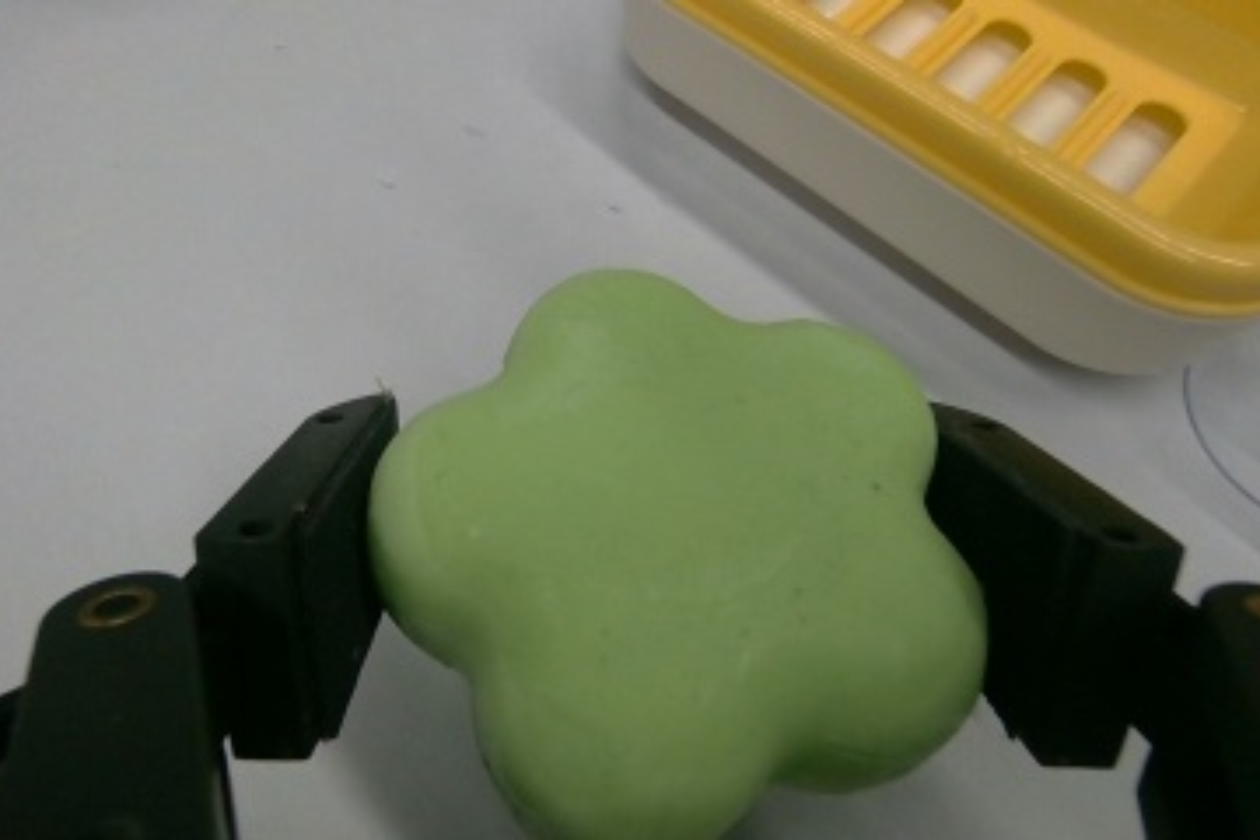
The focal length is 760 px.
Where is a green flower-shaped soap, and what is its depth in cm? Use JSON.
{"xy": [666, 558], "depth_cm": 6.9}
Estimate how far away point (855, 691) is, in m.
0.067
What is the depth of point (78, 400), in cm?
13.7
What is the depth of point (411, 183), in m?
0.158
